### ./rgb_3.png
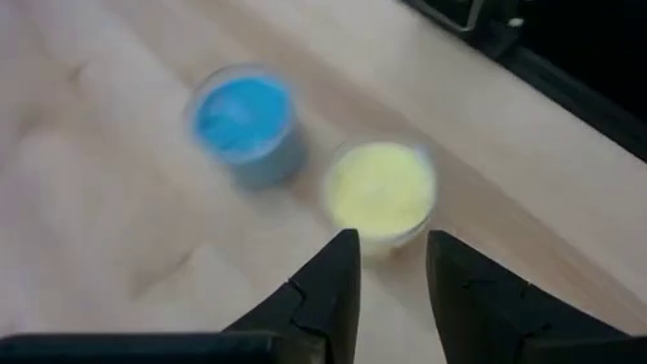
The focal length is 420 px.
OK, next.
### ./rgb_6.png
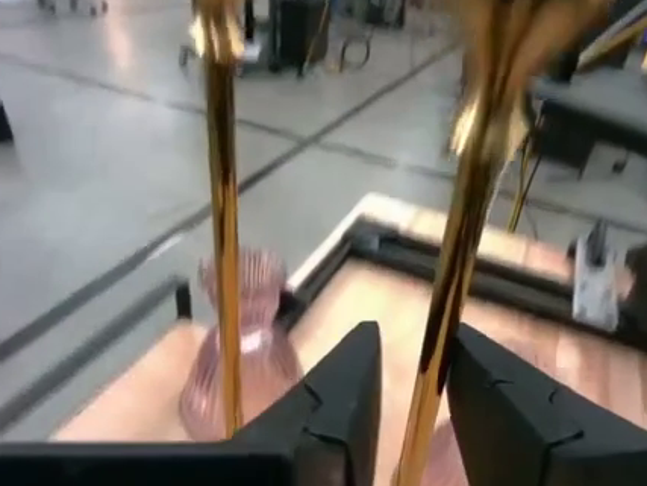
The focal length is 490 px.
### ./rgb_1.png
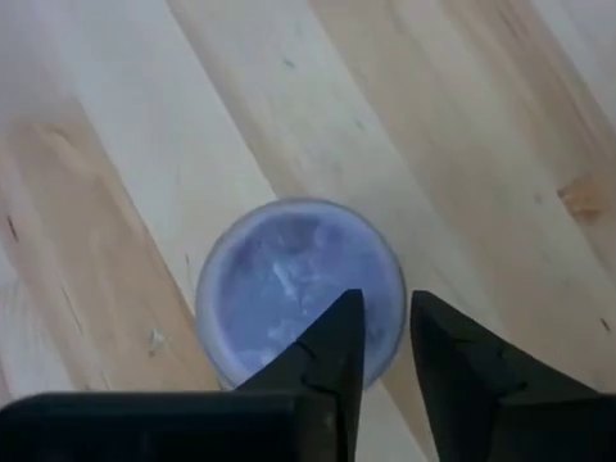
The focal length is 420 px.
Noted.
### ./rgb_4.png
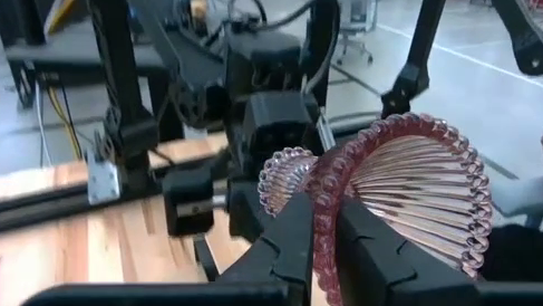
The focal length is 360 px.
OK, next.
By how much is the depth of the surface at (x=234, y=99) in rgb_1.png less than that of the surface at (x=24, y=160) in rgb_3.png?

10.7 cm.

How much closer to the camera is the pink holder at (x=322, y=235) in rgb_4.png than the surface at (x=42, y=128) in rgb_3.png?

17.5 cm.

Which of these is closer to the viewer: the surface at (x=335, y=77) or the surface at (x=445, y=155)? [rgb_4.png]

The surface at (x=445, y=155).

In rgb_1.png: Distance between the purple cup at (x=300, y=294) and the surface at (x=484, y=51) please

12.1 cm.

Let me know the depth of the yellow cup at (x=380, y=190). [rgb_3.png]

18.2 cm.

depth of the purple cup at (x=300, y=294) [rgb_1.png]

11.1 cm.

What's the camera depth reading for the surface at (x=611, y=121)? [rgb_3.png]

22.0 cm.

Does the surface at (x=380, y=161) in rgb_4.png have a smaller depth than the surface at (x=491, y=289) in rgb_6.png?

Yes.

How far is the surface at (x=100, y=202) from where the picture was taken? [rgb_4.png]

65.5 cm.

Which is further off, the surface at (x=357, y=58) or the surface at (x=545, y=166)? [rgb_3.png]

The surface at (x=357, y=58).

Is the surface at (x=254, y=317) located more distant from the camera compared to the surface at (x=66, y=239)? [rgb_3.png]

No.

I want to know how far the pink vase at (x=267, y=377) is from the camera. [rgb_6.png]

24.6 cm.

